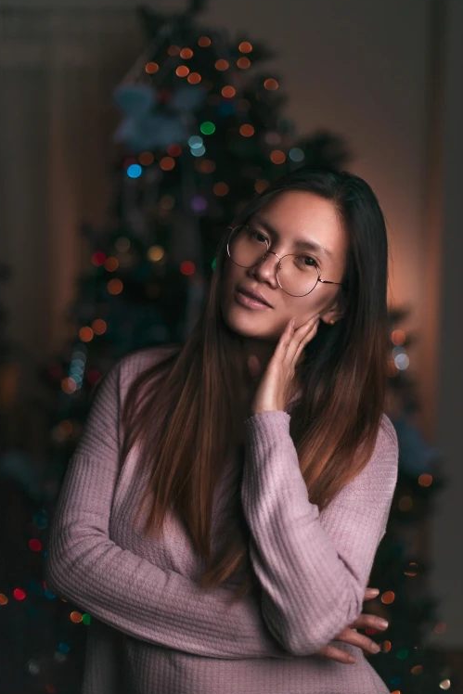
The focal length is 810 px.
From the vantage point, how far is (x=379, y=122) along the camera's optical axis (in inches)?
157

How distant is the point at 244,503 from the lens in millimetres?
1336

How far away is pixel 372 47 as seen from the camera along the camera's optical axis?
3.98 meters

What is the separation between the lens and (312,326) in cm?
156

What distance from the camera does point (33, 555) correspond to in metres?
2.94

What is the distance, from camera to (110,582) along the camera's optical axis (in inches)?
53.9

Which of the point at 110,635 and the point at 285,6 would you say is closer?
the point at 110,635

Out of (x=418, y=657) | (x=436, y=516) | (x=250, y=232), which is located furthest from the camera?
(x=436, y=516)

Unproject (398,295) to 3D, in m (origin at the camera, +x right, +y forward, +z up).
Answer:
(0.81, 3.94, 0.25)

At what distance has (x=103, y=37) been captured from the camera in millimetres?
4055

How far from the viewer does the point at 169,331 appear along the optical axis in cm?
287

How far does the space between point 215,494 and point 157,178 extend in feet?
5.38

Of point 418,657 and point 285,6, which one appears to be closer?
point 418,657

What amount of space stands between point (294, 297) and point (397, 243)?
8.48ft

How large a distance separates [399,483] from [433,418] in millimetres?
974

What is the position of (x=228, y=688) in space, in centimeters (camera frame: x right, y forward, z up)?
(0, 135, -57)

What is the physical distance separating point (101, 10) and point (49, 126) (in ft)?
2.04

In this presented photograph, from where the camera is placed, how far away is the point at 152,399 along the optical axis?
5.21 ft

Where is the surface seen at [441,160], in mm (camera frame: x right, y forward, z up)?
(983, 3808, 872)

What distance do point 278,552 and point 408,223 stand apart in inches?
117

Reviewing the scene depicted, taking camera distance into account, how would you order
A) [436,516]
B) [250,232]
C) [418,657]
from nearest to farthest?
[250,232], [418,657], [436,516]

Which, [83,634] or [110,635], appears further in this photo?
[83,634]

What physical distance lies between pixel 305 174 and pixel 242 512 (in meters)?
0.64
